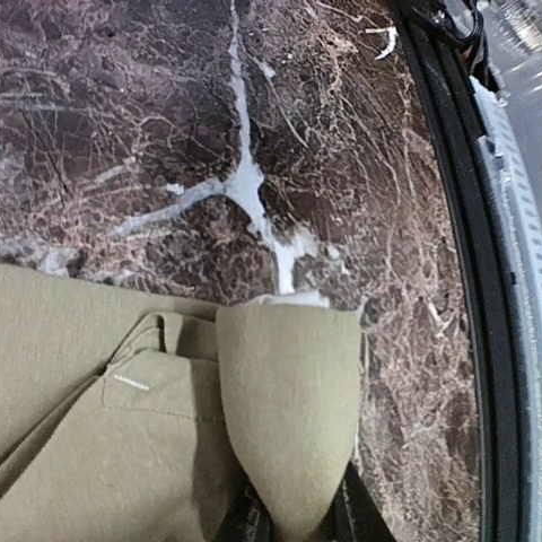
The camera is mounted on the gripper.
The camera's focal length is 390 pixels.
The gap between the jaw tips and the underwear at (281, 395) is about 4 centimeters.
